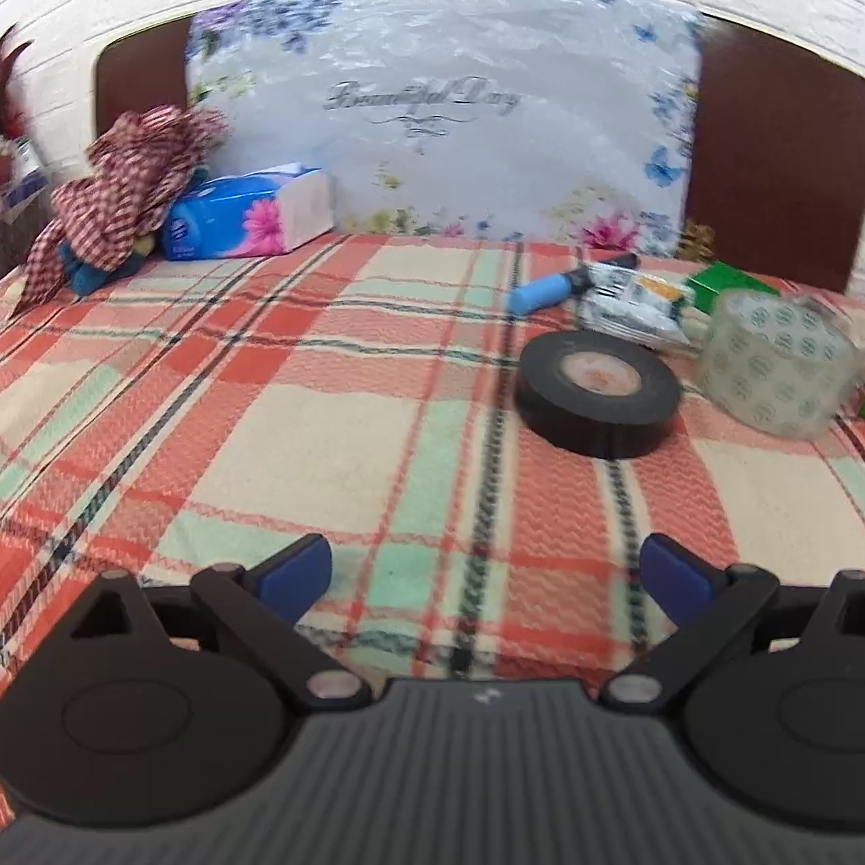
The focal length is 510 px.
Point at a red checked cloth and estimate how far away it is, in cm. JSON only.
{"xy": [147, 156], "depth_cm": 30.7}
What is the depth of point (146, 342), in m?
0.253
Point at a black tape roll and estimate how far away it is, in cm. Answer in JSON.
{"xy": [593, 393], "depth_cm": 20.5}
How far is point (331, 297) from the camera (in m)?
0.303
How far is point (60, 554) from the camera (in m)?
0.132
